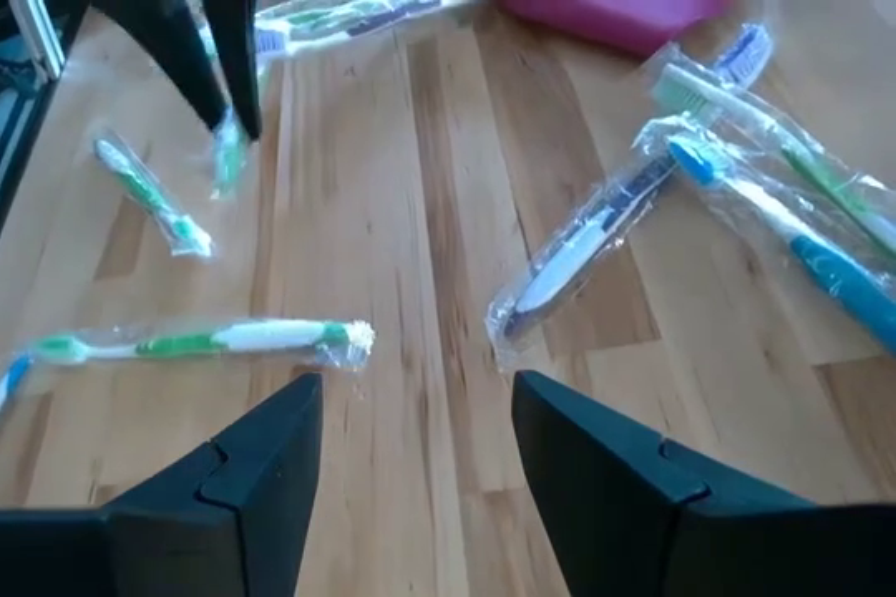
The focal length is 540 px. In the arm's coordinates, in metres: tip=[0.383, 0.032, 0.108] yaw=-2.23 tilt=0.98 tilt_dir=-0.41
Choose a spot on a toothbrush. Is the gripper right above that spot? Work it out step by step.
Toothbrush: pixel (838, 274)
Going straight down, the gripper lands at: (510, 502)
Offset right in the image ≈ 0.128 m
Offset up in the image ≈ 0.067 m
Image right, in the arm's axes = (cos(yaw), sin(yaw)) = (cos(-2.23), sin(-2.23)) = (-0.612, -0.790)
Image up, in the arm's axes = (-sin(yaw), cos(yaw)) = (0.790, -0.612)
Move = offset right · image right + offset up · image up = 0.128 · (-0.612, -0.790) + 0.067 · (0.790, -0.612) = (-0.025, -0.142) m
Goal = tip + move = (0.383, 0.032) + (-0.025, -0.142) = (0.358, -0.110) m
Length of the move = √((-0.025)² + (-0.142)²) = 0.144 m
Lined up (within 0.02 m)? 0.144 ≥ 0.02, so no
